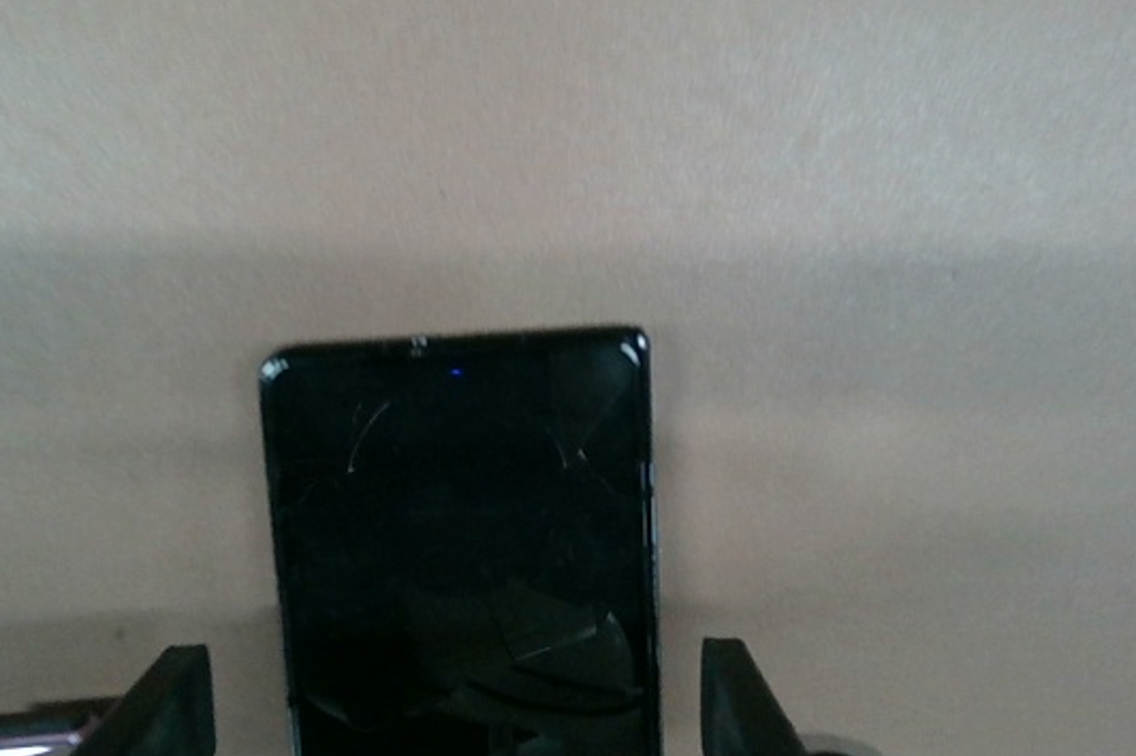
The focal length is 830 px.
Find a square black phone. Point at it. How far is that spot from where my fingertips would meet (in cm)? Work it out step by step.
Where the fingertips would meet: pixel (460, 657), depth ≈ 16.4 cm
Square black phone: pixel (466, 543), depth ≈ 15.3 cm
Forward = object depth − fingertip depth = 15.3 − 16.4 = -1.1 cm
Right of the fingertips ≈ 0.2 cm
Down from the fingertips ≈ -2.5 cm
Straight-line distance = √(forward² + right² + down²) = √((-1.1)² + 0.2² + (-2.5)²) = 2.7 cm
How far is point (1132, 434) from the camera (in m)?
0.168
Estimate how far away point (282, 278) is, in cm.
15.4
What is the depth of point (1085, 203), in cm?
16.1
